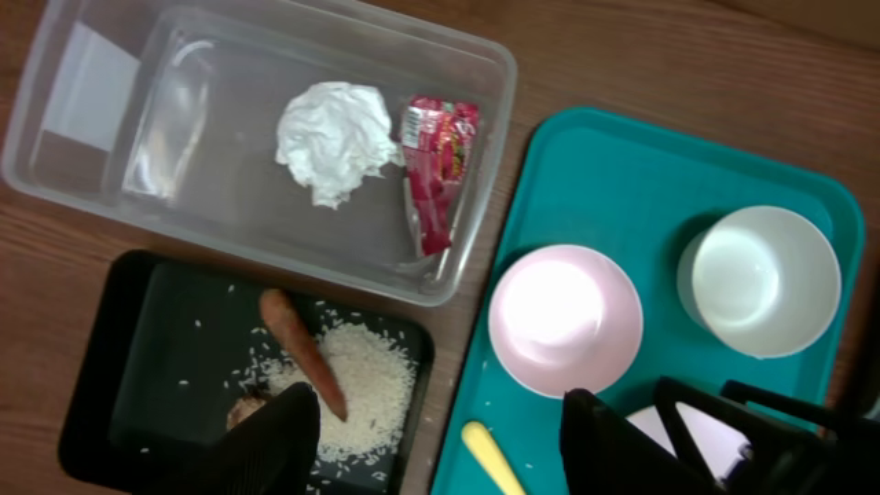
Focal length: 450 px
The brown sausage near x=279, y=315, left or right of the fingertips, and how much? Just about 5.3 inches left.
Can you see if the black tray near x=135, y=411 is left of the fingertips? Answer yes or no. yes
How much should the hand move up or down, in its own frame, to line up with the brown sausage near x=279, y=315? The gripper should go 5.4 inches down.
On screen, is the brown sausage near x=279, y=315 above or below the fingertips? The brown sausage near x=279, y=315 appears above the fingertips in the shot.
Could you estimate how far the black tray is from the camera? The camera is 15.2 inches from the black tray.
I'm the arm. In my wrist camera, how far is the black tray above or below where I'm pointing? 8.9 inches down in the tool frame.
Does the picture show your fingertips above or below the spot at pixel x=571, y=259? The fingertips appear below the spot at pixel x=571, y=259 in the picture.
